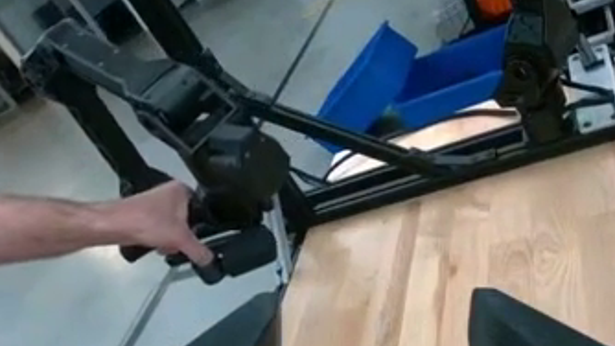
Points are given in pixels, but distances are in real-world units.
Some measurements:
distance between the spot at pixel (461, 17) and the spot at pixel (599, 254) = 2.56 metres.
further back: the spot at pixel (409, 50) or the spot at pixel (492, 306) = The spot at pixel (409, 50).
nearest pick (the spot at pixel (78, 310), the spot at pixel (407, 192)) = The spot at pixel (407, 192).
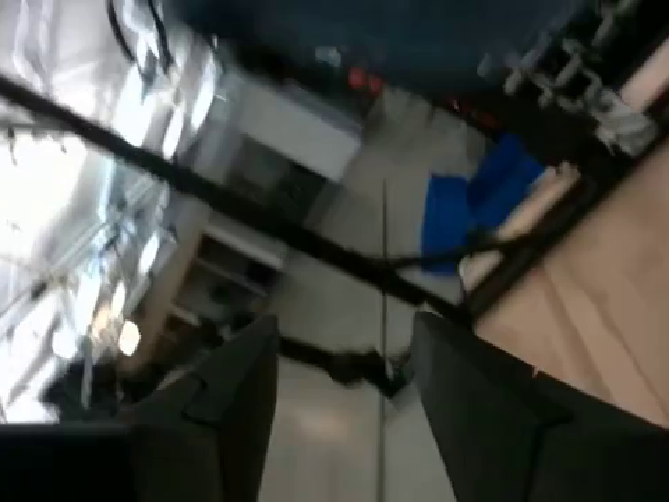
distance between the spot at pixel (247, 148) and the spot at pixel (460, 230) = 4.10 metres.
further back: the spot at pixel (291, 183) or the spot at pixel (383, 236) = The spot at pixel (291, 183).
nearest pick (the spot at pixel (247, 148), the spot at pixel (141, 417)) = The spot at pixel (141, 417).
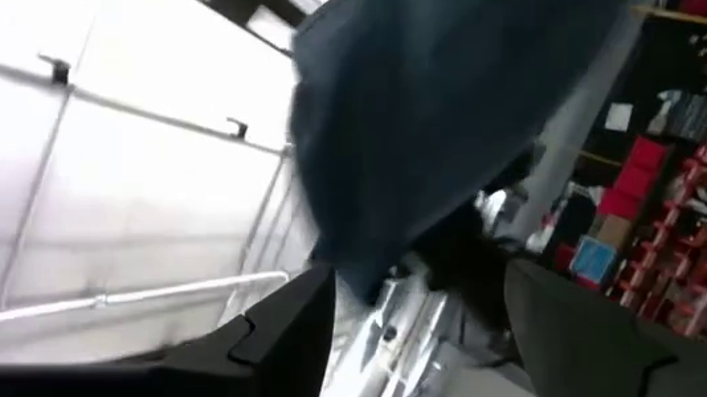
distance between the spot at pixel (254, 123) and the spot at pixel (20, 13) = 1.17 metres.
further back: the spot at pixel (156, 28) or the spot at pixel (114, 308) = The spot at pixel (114, 308).
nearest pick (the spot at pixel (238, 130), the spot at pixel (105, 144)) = The spot at pixel (105, 144).
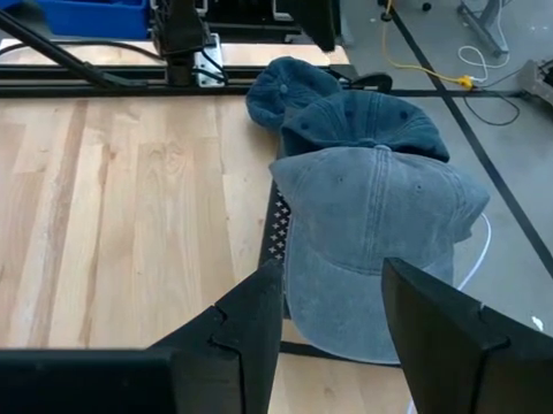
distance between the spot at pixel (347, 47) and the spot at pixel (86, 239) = 2.37 metres.
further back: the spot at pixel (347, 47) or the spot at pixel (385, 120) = The spot at pixel (347, 47).
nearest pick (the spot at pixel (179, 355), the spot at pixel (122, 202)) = The spot at pixel (179, 355).
